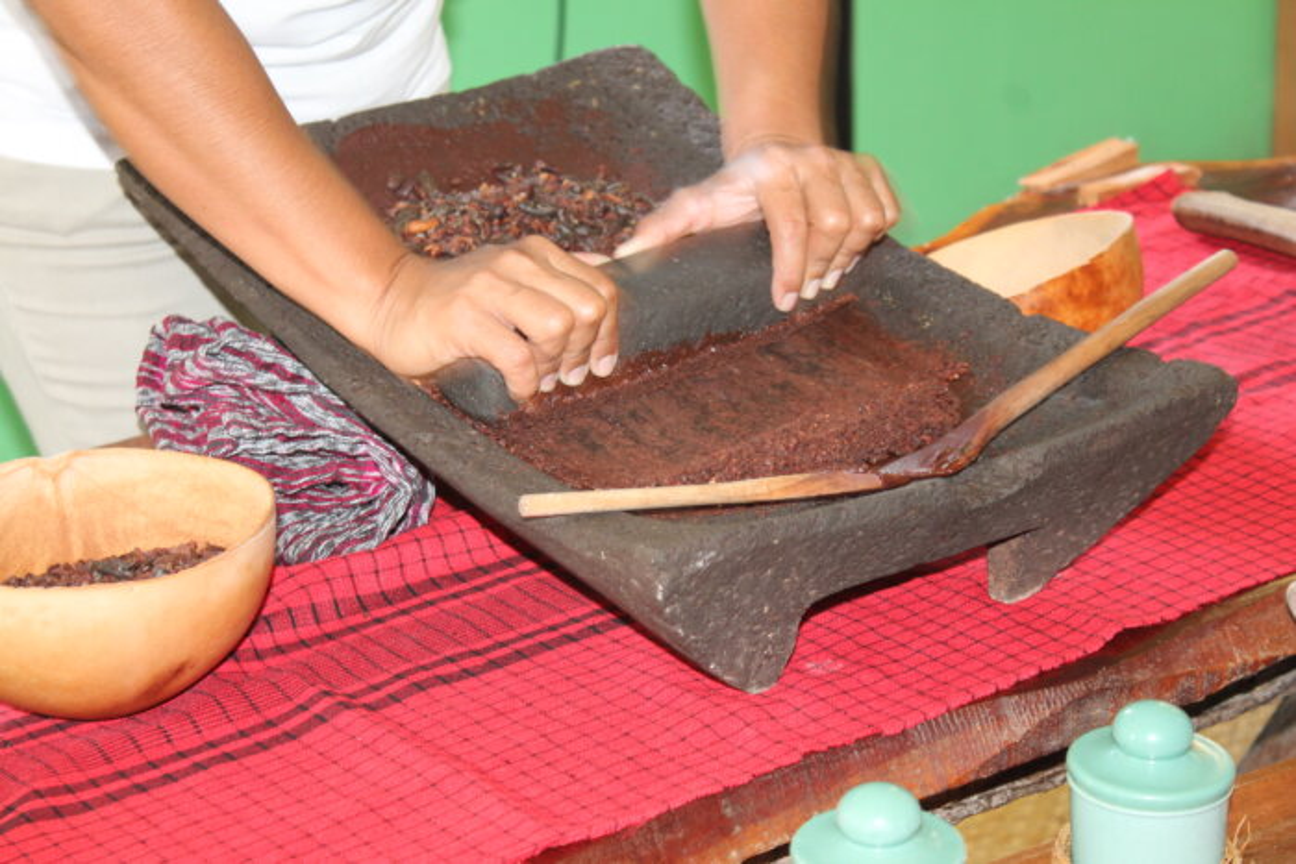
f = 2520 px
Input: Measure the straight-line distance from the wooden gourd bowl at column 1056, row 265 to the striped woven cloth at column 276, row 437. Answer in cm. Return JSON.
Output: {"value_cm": 54.4}
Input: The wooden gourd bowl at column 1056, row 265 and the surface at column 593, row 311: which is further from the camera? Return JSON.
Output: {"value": "wooden gourd bowl at column 1056, row 265"}
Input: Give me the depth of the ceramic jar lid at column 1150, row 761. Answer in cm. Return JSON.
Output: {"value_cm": 106.2}
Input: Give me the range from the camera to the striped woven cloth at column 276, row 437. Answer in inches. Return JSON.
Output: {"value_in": 57.8}
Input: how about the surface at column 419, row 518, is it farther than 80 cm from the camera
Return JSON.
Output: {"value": true}
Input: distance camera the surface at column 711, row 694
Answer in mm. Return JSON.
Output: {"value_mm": 1285}
